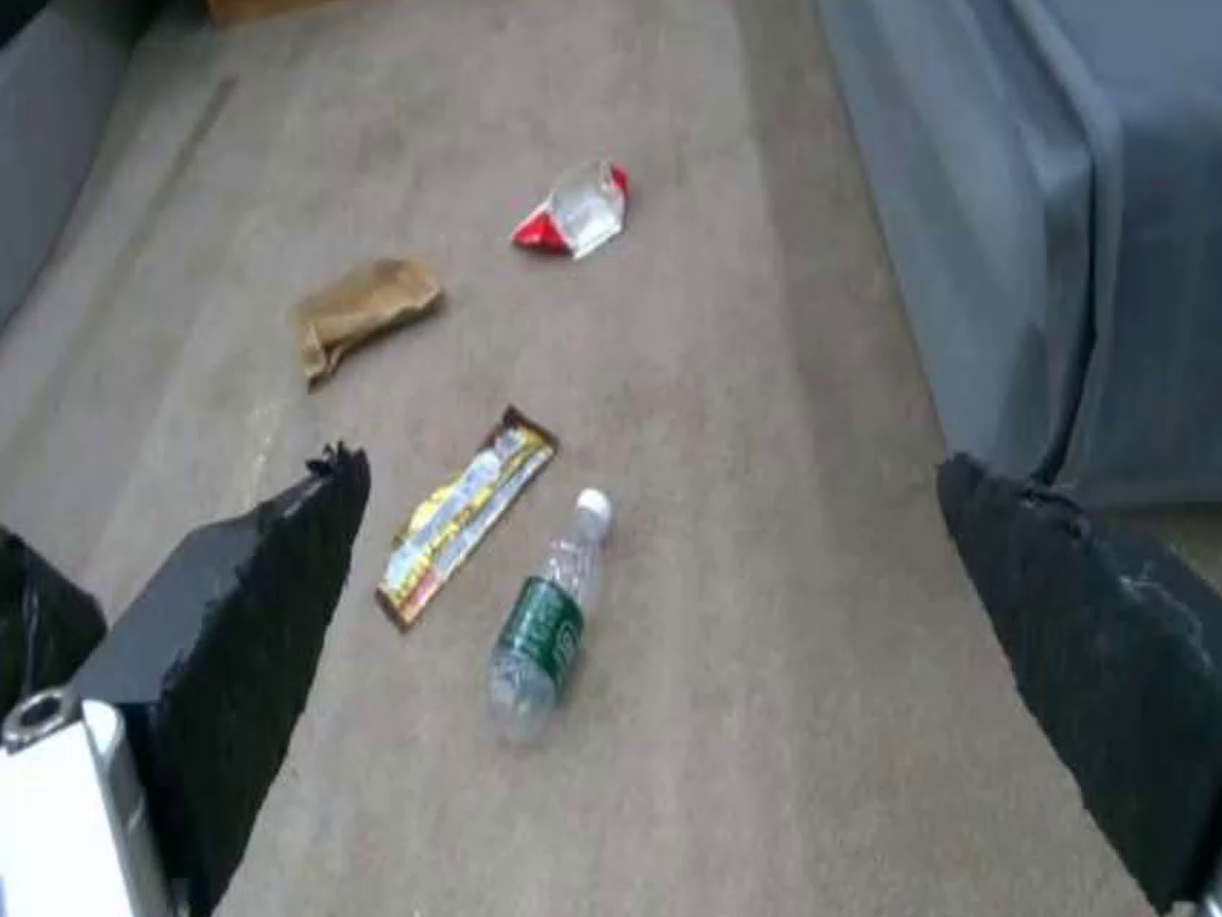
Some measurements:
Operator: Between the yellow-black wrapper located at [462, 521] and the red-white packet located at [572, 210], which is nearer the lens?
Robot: yellow-black wrapper
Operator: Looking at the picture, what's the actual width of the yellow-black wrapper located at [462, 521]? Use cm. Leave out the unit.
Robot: 7.3
